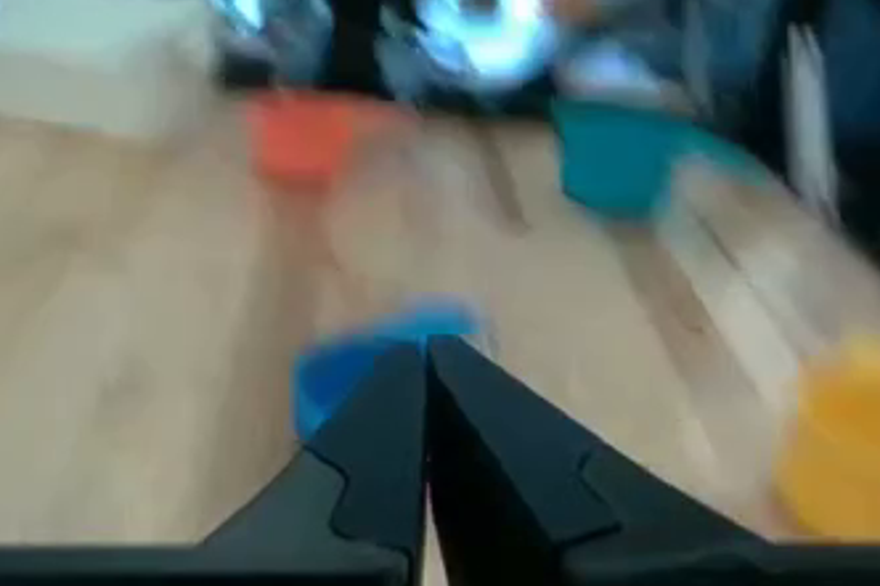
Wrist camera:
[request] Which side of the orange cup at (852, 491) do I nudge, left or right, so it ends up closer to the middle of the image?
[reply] Right.
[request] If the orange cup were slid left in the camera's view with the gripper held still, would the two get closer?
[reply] Yes.
